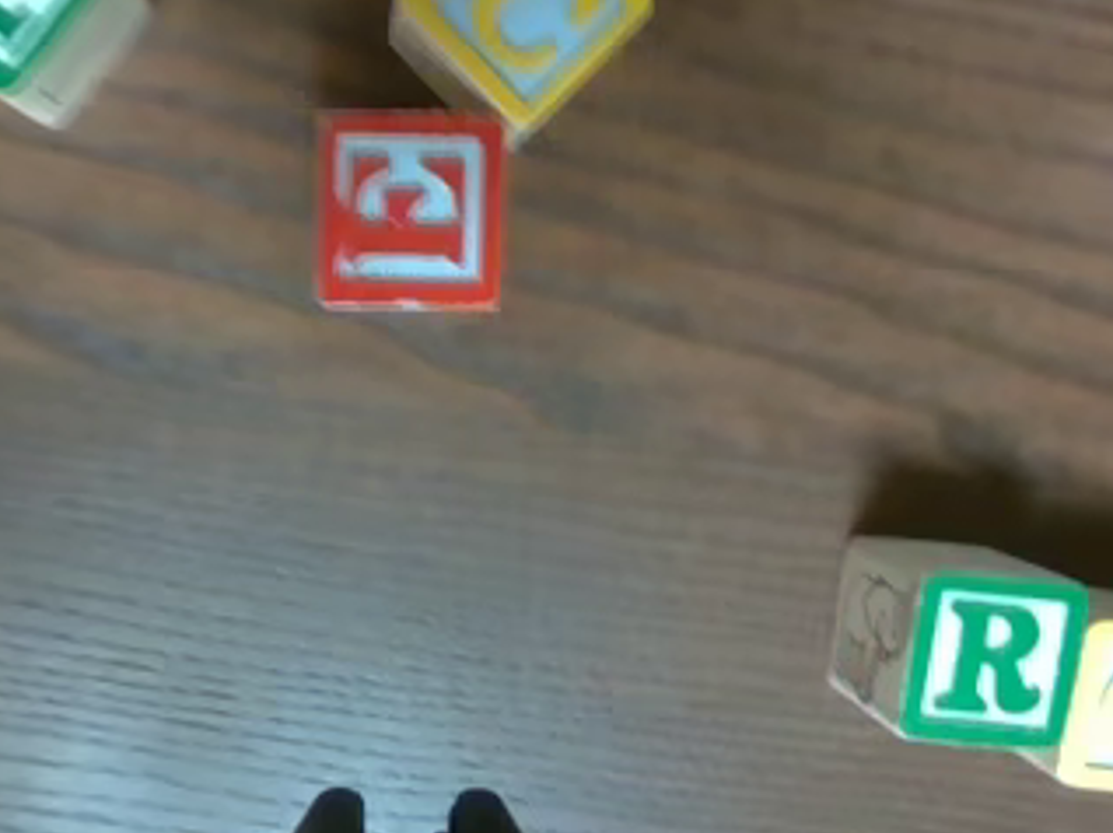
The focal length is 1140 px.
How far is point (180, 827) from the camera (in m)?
0.220
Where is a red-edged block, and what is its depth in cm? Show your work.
Location: (407, 159)
Opposite edges: (412, 113), (412, 309)
Size in the image = 309 - 113 = 196 px
Actual size ≈ 3.0 cm
Depth = focal length × actual size / size in the image = 1140 × 3.0 / 196 = 17.4 cm
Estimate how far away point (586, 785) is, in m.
0.223
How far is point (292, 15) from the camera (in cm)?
20.3
